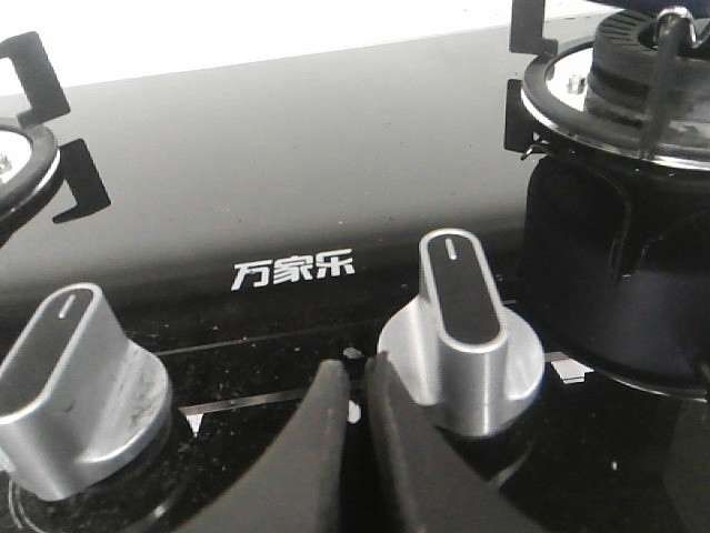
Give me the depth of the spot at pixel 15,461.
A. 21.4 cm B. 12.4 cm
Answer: B. 12.4 cm
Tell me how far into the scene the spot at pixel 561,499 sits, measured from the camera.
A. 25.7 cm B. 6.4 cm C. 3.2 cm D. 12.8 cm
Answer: D. 12.8 cm
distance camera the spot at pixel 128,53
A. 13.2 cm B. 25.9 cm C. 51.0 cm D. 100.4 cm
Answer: C. 51.0 cm
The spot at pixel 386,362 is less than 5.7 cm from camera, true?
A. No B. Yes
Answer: A. No
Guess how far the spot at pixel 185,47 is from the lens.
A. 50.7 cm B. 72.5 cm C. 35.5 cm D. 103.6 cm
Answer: A. 50.7 cm
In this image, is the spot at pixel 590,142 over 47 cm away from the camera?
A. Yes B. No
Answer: B. No
